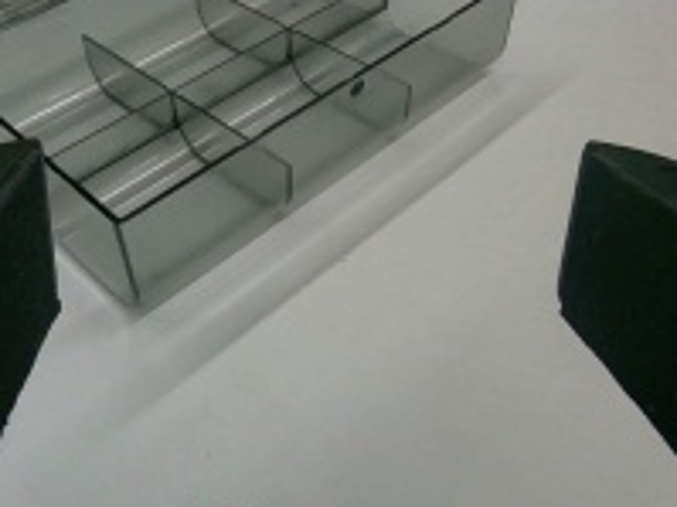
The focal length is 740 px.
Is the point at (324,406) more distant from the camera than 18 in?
no
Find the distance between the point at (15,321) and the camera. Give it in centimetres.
approx. 9.1 cm
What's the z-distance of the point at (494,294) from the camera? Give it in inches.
approx. 9.1 in
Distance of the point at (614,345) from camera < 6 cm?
no
